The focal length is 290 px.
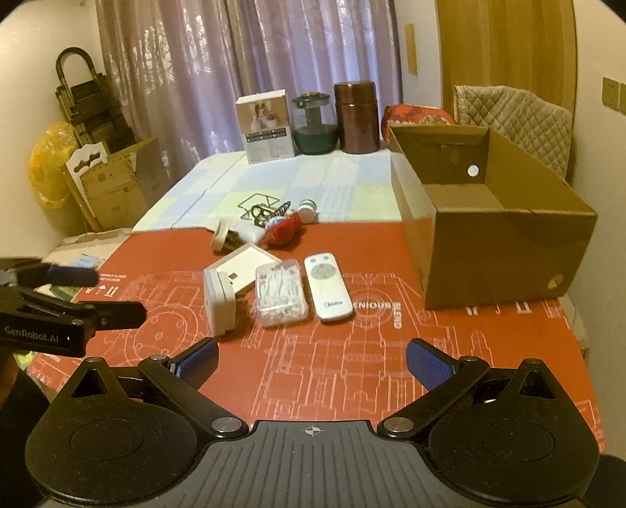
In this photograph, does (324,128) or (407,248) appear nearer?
(407,248)

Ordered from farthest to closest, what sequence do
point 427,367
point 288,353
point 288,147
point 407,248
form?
1. point 288,147
2. point 407,248
3. point 288,353
4. point 427,367

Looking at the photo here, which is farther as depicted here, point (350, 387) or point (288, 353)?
point (288, 353)

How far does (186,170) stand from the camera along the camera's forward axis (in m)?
1.821

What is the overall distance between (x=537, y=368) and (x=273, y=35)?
68.66 inches

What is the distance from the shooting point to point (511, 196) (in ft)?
1.370

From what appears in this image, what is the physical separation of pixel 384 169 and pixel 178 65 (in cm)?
155.9

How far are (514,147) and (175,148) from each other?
6.344 ft

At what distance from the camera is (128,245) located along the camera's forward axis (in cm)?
55.2

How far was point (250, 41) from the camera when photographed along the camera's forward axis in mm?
1212

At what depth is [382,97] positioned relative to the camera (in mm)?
1384

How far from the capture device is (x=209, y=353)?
0.355 ft

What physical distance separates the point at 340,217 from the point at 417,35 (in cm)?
87.1

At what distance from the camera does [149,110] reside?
1.529 meters

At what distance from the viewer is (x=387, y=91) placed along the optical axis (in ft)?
4.394

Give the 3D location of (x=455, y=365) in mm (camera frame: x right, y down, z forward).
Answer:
(50, 32, 88)

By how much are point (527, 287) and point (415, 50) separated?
1034 millimetres

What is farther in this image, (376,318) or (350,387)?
(376,318)

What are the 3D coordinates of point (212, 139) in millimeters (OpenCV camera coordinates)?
(-618, -840, 1659)

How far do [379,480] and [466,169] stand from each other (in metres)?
0.609

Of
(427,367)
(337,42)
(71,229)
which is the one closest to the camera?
(427,367)

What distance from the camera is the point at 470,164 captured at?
49.9 cm

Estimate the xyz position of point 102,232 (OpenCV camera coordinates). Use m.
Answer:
(-1.087, -0.204, 1.257)
